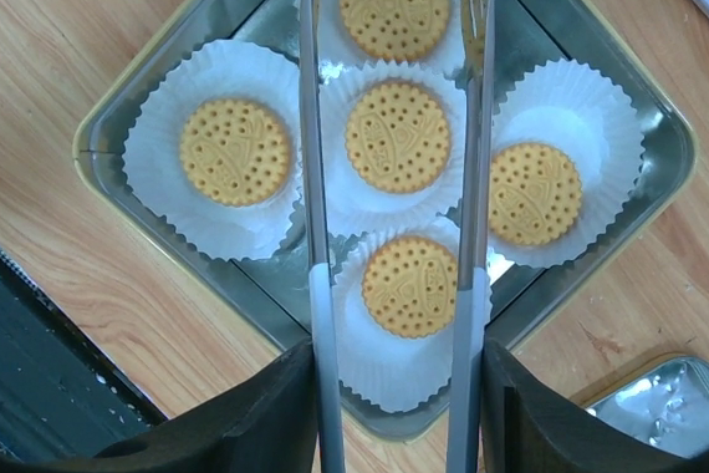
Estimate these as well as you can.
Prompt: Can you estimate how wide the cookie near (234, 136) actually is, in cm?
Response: 4.8

